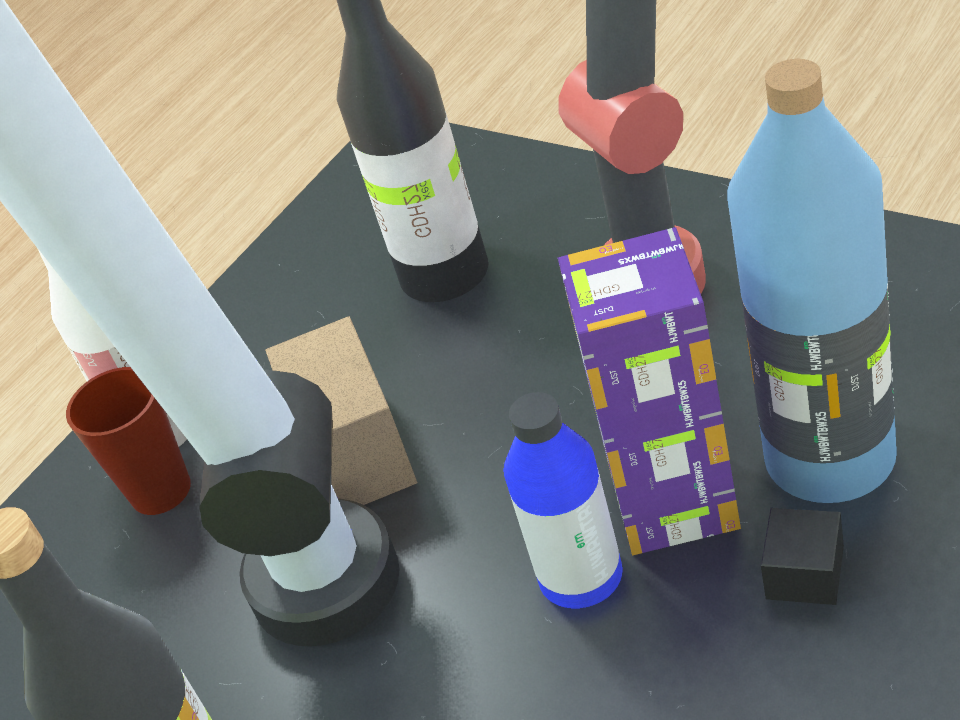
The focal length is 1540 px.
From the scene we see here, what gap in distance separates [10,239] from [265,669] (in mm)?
1750

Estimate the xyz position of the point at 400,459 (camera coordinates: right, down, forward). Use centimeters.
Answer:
(-5.6, 7.1, 109.3)

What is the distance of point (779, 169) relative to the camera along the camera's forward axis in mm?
856

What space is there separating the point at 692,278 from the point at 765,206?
0.200 feet

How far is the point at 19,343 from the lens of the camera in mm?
2389

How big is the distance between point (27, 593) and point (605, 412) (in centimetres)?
35.6

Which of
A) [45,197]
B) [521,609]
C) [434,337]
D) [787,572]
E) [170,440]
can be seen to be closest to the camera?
[45,197]

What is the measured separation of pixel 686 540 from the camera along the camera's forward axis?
1.02 metres

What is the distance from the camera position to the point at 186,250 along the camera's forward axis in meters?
2.46

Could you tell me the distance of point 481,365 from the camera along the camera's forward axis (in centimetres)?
118.7

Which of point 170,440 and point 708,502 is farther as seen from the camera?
point 170,440

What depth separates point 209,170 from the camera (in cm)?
261.3

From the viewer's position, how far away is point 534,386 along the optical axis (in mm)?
1158

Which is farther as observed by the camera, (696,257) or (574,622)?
(696,257)

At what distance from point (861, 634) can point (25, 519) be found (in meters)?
0.50

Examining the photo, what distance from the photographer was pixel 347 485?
1.09 m

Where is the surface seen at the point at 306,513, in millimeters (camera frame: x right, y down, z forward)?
(-106, 94, 946)
